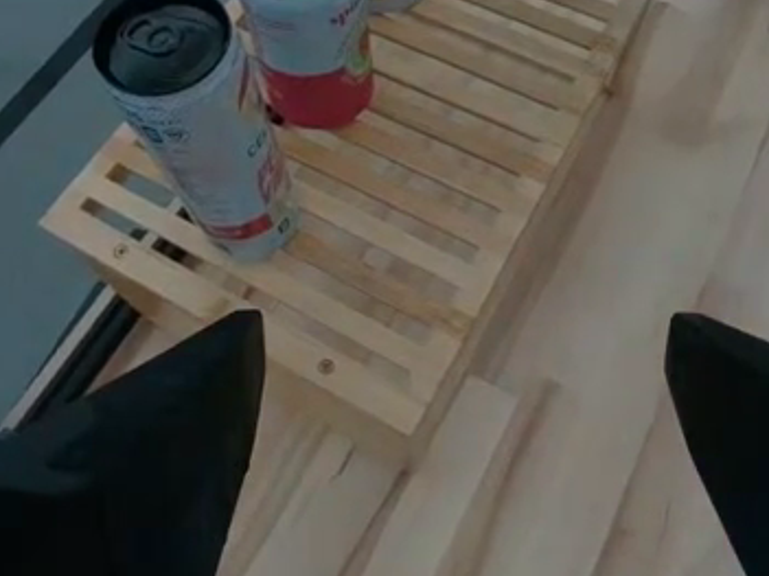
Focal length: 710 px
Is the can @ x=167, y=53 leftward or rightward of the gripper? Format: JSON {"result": "left"}
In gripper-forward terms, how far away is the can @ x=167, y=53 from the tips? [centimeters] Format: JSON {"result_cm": 18.3}
